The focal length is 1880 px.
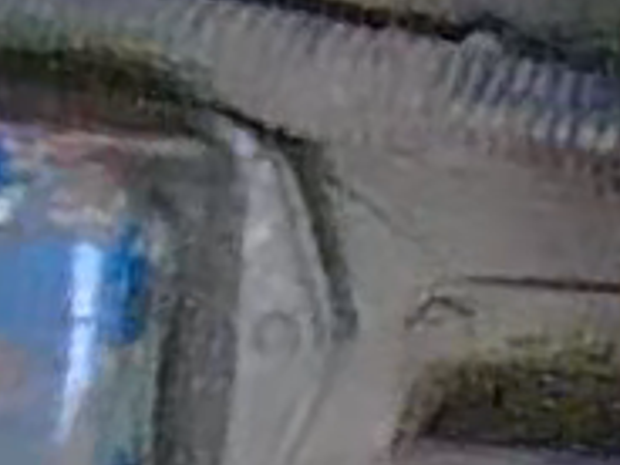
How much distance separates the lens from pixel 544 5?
28.8 cm

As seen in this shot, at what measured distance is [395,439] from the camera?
0.299 metres

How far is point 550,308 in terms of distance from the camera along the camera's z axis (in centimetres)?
29.2

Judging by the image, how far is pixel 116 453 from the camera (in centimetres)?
23.9

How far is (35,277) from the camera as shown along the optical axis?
0.236 m

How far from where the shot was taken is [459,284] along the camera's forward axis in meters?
0.296

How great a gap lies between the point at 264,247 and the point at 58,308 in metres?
0.047

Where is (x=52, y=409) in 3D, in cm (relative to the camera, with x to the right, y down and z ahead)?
(-3.2, 2.2, 23.7)

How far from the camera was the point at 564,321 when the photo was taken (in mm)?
292

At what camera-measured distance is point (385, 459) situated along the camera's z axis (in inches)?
11.80

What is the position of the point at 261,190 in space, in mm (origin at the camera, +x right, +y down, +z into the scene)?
(-7, -6, 276)

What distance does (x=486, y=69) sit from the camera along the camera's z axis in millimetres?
275

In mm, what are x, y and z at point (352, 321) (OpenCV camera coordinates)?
(7, 14, 299)

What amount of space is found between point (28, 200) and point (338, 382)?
0.261 feet
